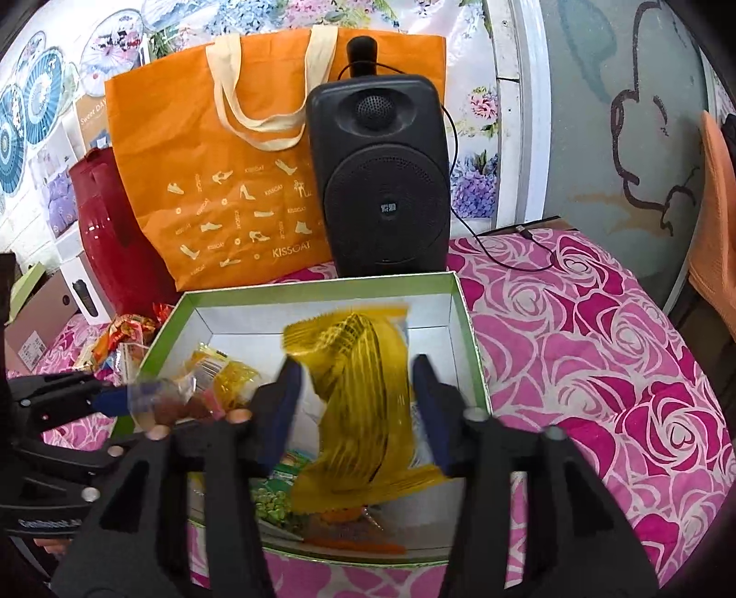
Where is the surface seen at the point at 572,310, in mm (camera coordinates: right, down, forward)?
(243, 23, 248)

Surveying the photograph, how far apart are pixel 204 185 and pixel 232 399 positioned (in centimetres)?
25.4

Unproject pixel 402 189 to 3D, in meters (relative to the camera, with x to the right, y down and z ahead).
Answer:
(0.042, -0.089, 0.237)

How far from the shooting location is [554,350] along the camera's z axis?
0.724ft

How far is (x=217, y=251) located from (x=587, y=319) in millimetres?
450

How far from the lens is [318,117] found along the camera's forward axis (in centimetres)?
20.8

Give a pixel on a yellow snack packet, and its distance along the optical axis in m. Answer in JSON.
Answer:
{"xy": [363, 395], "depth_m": 0.100}

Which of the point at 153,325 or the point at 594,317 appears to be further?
the point at 153,325

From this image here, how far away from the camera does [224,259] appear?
33.8 cm

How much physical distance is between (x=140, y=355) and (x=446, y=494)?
0.325 meters

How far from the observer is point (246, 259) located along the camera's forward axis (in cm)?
34.8

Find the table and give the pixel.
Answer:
[598, 368]

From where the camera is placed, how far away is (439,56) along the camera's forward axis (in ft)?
0.782

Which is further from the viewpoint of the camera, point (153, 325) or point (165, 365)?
point (153, 325)

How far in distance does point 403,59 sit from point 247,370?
355 millimetres

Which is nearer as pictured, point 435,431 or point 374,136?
point 435,431

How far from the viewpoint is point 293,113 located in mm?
219

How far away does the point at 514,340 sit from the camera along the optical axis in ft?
0.789

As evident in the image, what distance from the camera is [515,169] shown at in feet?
1.164
